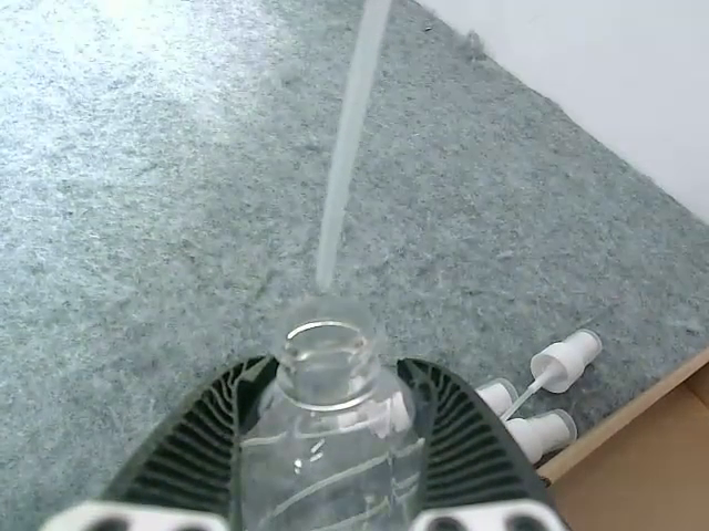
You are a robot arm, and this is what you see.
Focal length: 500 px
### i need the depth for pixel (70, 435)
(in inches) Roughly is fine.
About 9 inches.

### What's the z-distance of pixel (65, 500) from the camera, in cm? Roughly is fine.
About 22 centimeters.

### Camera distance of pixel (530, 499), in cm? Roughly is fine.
About 8 centimeters.

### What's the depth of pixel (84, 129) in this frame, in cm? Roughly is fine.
About 34 centimeters.

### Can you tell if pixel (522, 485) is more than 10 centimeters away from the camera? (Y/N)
N.

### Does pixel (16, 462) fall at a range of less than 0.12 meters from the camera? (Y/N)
N.

